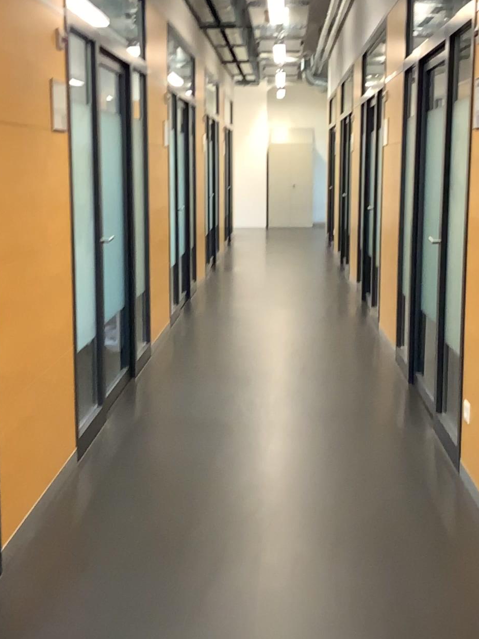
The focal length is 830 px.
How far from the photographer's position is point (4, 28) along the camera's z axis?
2.87 m

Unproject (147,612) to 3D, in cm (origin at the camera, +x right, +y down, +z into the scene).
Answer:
(-29, 93, 271)

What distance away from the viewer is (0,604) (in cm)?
277

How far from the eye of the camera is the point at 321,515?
3.44 meters

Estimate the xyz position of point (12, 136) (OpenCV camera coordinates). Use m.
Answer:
(-0.84, -0.67, 2.99)

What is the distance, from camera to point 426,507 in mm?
3519

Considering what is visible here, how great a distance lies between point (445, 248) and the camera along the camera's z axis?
160 inches

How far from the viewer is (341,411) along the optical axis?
483 cm

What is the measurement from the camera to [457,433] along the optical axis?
12.8 feet

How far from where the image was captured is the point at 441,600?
278 centimetres

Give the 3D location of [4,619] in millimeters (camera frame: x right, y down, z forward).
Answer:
(-747, 953, 2684)

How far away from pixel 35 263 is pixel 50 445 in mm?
846

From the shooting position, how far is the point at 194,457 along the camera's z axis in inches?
162

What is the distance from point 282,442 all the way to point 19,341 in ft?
5.44
